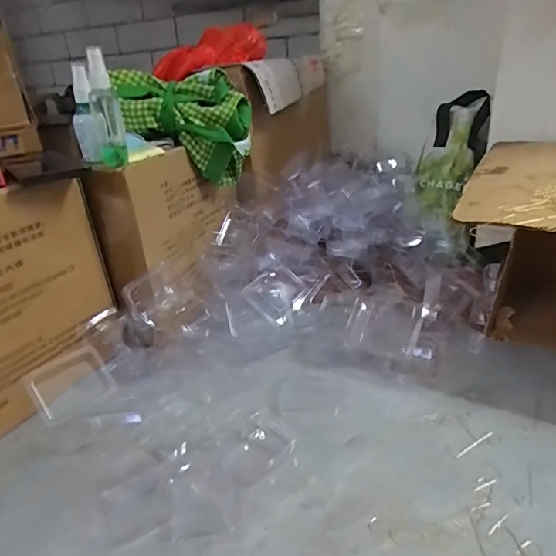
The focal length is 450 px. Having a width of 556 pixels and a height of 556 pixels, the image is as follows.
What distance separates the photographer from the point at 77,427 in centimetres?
54.8

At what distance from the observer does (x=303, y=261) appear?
739mm

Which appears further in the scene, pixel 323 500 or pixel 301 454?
pixel 301 454

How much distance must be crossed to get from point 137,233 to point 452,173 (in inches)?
22.97

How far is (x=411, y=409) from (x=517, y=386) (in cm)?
14.1

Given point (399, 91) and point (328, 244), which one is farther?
point (399, 91)

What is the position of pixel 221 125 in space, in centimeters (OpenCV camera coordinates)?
(-8.3, -22.4, 66.6)

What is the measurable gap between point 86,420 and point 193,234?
314 mm

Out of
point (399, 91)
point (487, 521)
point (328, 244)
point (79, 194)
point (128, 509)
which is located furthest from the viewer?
point (399, 91)

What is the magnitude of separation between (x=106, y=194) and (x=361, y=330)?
38.2 centimetres

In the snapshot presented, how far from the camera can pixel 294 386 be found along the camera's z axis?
0.586 m

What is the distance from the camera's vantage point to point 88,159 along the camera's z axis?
616 millimetres

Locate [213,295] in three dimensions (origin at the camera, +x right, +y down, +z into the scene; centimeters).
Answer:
(-9.8, 2.7, 69.2)

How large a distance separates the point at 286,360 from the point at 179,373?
149 millimetres

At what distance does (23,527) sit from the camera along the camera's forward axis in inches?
16.85

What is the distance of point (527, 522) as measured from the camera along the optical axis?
39.7 cm

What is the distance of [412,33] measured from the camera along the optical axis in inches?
36.26

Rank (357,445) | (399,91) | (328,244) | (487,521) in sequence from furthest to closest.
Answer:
(399,91) → (328,244) → (357,445) → (487,521)

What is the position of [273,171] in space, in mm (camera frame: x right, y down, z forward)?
(-8, -195, 832)

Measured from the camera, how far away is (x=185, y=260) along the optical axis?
2.344ft

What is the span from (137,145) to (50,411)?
37.6cm

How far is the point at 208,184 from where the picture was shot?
73.4 cm

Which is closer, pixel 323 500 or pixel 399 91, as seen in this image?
pixel 323 500
